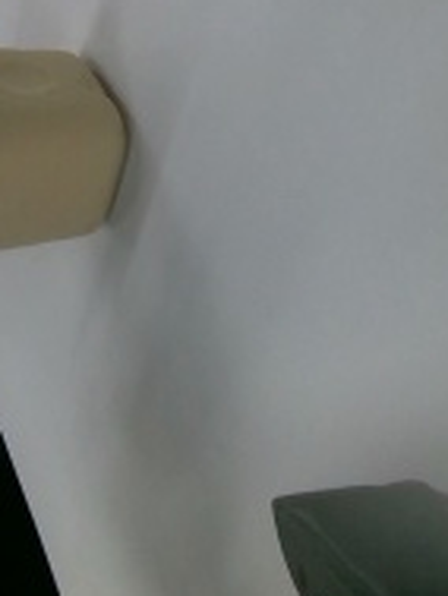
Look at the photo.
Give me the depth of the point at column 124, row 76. 33.8 cm.
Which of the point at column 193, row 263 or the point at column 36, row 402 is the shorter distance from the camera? The point at column 193, row 263.
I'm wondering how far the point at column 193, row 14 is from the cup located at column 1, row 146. 10.4 cm.
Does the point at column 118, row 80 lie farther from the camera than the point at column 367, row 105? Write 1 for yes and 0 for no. 1
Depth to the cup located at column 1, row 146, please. 30.3 cm.
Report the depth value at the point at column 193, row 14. 28.0 cm.
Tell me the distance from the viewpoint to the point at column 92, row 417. 45.6 cm.
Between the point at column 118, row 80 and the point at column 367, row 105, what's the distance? 17.0 cm.
